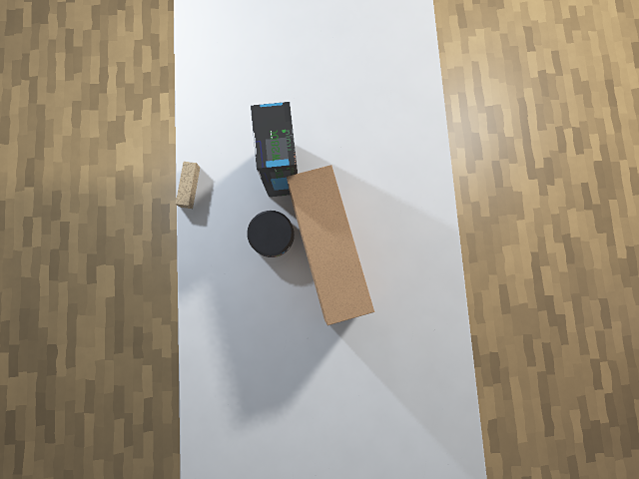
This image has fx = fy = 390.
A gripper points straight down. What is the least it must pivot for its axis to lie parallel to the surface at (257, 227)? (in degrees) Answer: 89 degrees
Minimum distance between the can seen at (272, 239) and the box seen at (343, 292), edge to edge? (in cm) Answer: 1.1 cm
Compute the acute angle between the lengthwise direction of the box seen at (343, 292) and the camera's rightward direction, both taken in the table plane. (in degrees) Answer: 74 degrees
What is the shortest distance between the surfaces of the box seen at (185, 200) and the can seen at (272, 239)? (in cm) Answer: 11.8 cm
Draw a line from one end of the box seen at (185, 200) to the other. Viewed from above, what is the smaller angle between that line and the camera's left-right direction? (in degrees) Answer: 83 degrees
